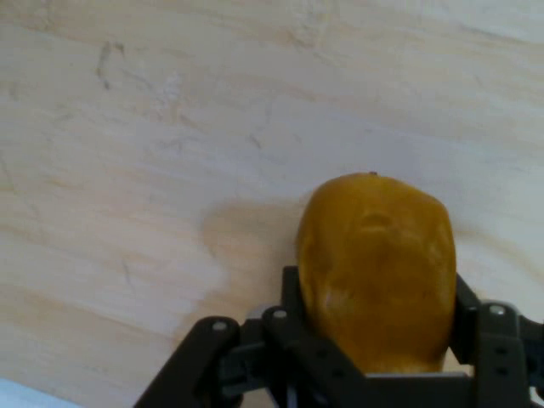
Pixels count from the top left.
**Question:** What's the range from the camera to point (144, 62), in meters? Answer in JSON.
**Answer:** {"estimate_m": 0.232}

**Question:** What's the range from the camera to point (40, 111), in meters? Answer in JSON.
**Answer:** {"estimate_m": 0.238}

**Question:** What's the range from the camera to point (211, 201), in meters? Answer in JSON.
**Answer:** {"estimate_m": 0.228}

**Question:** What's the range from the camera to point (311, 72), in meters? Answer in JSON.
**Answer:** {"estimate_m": 0.222}

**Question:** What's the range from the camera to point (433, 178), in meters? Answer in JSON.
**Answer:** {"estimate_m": 0.216}

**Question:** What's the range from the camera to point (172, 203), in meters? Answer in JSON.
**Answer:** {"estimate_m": 0.230}

